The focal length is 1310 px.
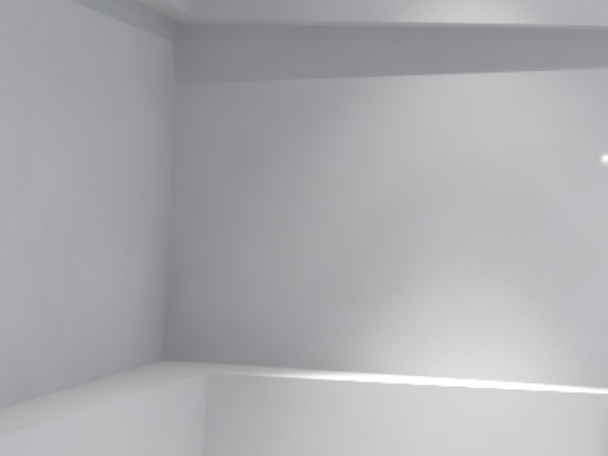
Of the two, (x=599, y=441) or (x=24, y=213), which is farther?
(x=599, y=441)

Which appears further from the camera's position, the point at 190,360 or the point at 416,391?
the point at 190,360

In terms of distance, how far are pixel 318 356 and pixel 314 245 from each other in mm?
352

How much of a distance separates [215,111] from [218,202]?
0.96 feet

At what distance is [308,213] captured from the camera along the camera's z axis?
4199 mm

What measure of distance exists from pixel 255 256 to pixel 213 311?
22 centimetres

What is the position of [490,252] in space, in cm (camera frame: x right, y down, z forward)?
(58, 8, 408)

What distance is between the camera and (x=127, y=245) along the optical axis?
390 centimetres

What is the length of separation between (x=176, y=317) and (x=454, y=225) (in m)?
0.95

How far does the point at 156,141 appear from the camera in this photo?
411 cm

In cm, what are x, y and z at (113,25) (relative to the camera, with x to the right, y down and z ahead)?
(-54, -57, 368)

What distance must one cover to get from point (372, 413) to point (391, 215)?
2.08 ft

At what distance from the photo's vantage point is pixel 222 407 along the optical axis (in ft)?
13.0

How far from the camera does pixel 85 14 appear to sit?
3467mm

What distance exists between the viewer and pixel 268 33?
4229mm

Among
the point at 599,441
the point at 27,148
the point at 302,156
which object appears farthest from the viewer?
the point at 302,156

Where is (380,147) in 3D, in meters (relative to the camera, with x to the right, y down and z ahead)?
(0.24, -0.26, 4.15)

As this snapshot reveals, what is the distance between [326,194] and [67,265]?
1.04m

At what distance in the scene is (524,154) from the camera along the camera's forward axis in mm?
4065

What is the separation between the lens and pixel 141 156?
157 inches

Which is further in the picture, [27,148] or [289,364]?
[289,364]

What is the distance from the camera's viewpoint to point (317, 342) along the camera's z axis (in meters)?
4.19

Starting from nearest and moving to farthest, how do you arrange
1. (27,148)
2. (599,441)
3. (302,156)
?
(27,148)
(599,441)
(302,156)
